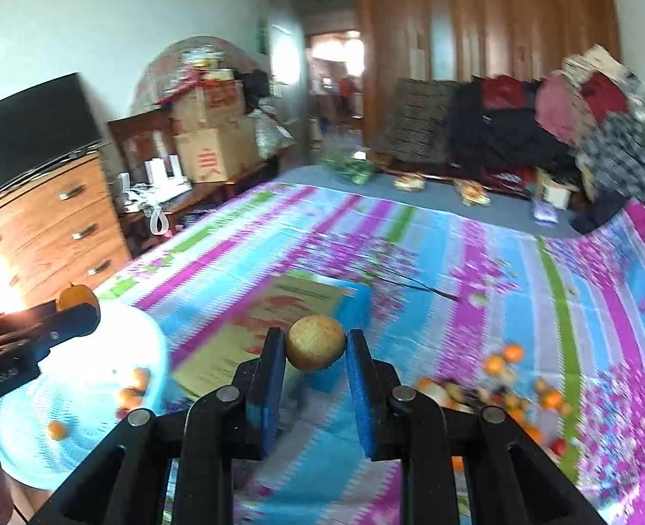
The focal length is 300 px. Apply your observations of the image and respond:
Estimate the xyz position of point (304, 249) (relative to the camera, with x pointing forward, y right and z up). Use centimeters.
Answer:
(75.7, -4.6, 3.3)

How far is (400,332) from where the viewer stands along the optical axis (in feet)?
1.683

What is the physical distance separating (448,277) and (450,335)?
7.08 inches

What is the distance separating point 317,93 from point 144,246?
7.998ft

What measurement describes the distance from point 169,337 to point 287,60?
7.757 ft

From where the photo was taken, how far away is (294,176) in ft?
4.143

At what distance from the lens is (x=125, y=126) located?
129.6 centimetres

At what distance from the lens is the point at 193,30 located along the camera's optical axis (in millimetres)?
1511

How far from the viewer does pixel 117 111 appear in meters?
1.257

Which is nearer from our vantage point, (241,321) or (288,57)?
(241,321)

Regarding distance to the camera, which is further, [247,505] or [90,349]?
[90,349]

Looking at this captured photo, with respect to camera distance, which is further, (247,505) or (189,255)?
(189,255)

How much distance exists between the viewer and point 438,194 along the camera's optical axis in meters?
1.056

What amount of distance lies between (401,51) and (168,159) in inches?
63.69

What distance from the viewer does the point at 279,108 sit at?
84.85 inches

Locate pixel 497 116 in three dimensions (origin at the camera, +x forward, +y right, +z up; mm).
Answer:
(1163, 867, 715)

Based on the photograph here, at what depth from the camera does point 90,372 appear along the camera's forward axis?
1.292 feet

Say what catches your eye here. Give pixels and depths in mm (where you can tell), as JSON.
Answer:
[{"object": "small tan round fruit", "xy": [314, 342], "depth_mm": 117}, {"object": "wooden dresser", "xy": [48, 239]}, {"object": "pale blue round basket", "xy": [87, 375], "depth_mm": 389}, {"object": "blue box", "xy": [340, 316]}]
